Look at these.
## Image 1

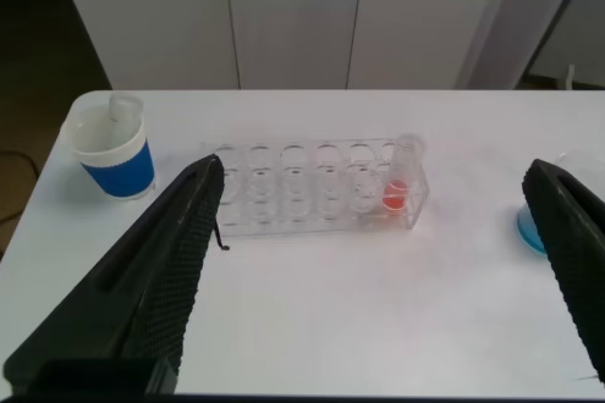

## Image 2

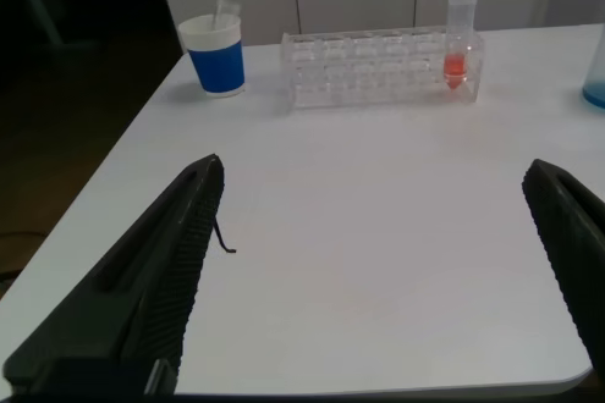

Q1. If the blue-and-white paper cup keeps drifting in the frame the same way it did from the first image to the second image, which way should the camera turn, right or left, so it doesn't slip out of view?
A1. Right.

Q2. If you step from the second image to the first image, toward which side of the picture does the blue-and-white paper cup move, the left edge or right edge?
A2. Left edge.

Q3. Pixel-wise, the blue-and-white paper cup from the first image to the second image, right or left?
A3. Right.

